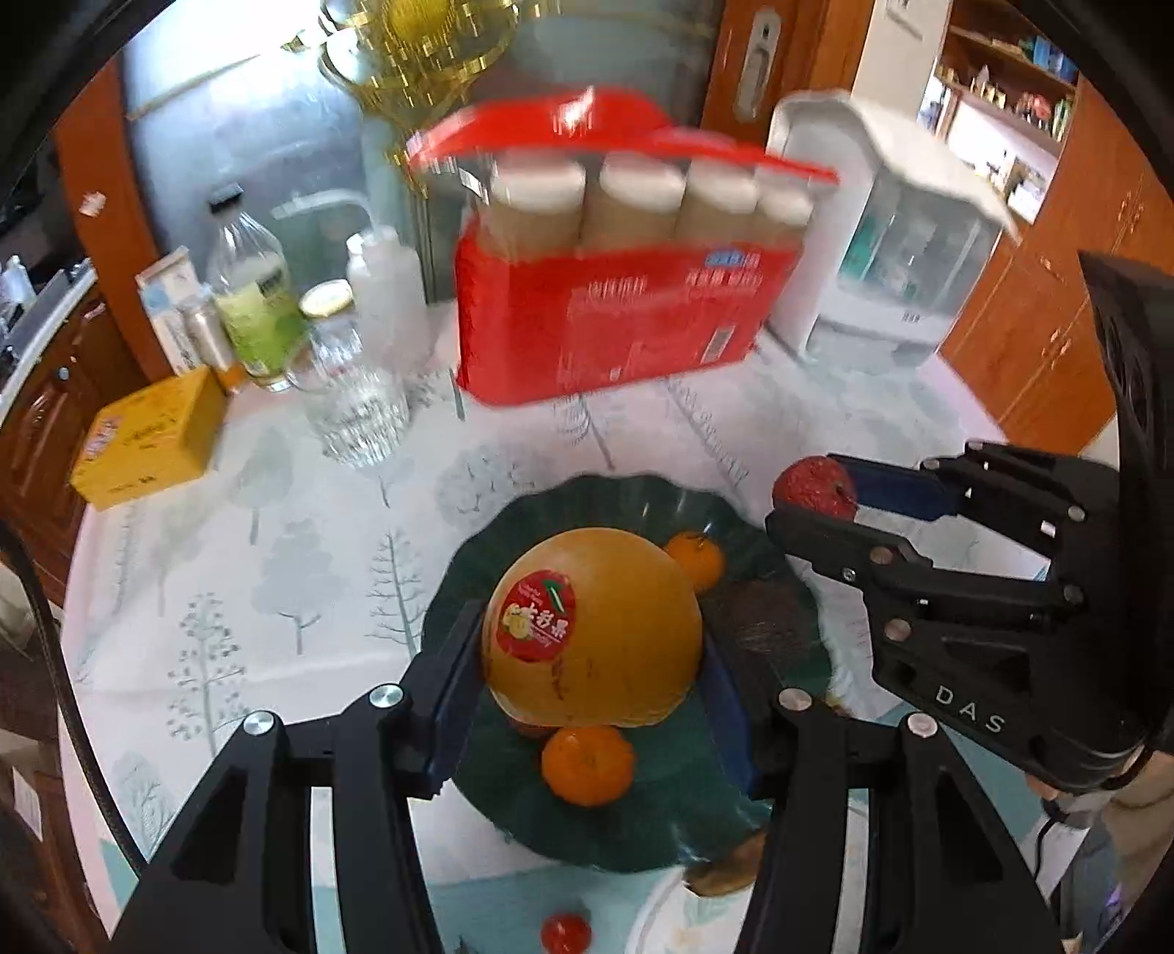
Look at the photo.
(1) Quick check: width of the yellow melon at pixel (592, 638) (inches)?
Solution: 1.9 inches
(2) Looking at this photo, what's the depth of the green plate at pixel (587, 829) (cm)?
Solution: 18.6 centimetres
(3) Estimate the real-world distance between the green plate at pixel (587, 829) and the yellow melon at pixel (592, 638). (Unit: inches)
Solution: 6.9 inches
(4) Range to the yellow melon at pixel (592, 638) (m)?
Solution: 0.085 metres
